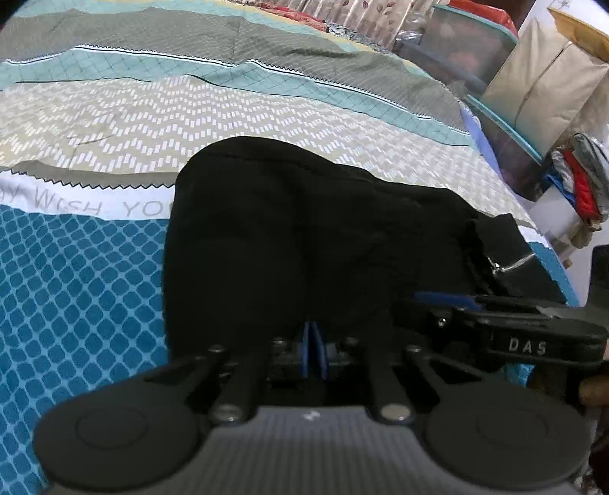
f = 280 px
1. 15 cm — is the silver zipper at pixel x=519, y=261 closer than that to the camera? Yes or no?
no
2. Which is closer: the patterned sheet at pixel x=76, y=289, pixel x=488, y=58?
patterned sheet at pixel x=76, y=289
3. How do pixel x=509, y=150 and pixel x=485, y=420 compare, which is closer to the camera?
pixel x=485, y=420
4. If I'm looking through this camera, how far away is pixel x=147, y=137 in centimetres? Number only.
23.8
